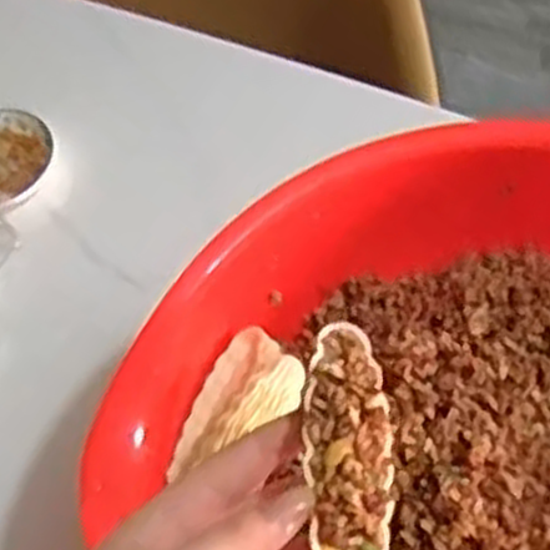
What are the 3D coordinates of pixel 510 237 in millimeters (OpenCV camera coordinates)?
(146, -23, 608)

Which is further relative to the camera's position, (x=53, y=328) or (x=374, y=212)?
(x=53, y=328)

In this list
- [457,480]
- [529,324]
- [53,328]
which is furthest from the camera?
[53,328]

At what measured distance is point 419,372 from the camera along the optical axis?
0.517 meters

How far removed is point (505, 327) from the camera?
1.777ft

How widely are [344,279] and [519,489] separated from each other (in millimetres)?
171

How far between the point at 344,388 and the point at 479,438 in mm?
138

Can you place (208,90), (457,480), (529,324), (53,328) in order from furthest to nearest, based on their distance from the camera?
(208,90), (53,328), (529,324), (457,480)

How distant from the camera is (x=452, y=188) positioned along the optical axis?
0.568 meters

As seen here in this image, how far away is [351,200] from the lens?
1.821 ft

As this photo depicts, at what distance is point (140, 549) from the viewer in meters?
0.368

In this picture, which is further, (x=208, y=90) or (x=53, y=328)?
(x=208, y=90)

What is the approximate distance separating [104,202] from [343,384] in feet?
1.495

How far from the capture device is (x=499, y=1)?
69.60 inches

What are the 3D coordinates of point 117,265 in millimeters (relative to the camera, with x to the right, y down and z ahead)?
(-121, -8, 786)

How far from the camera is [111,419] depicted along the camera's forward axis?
526mm

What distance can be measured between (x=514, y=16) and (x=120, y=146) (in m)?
1.139

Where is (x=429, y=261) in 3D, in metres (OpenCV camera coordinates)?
(0.096, -0.009, 0.618)

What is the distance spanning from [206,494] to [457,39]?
1493 millimetres

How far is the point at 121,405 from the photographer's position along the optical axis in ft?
1.731

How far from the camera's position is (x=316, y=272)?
589mm

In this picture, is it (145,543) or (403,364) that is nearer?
(145,543)

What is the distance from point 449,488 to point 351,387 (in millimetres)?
117
